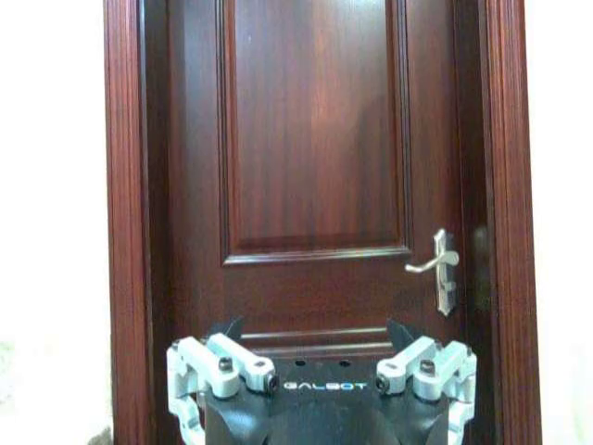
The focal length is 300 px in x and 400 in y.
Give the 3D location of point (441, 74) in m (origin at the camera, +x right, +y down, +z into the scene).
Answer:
(0.333, -0.265, 0.705)

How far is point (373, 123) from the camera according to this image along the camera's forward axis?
70.6 centimetres

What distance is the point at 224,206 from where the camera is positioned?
2.310 feet

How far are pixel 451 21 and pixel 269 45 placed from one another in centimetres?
43.1

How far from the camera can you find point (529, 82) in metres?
0.583

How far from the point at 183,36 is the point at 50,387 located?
63.1 centimetres

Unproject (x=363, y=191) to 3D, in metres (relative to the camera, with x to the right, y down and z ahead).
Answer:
(0.149, -0.059, 0.703)

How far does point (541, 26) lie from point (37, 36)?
103.0cm

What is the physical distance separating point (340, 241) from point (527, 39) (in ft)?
1.597

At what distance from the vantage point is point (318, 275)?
699 mm

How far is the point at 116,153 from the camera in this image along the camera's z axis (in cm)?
59.6

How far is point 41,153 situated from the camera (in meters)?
0.625

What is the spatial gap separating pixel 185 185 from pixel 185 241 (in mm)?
97

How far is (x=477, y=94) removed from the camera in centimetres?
61.9

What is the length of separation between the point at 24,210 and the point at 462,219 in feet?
3.116

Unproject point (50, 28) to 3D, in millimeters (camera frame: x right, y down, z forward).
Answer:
(-524, -310, 633)

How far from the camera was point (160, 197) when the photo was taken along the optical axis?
0.651 metres

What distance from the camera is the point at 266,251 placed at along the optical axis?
0.702 meters
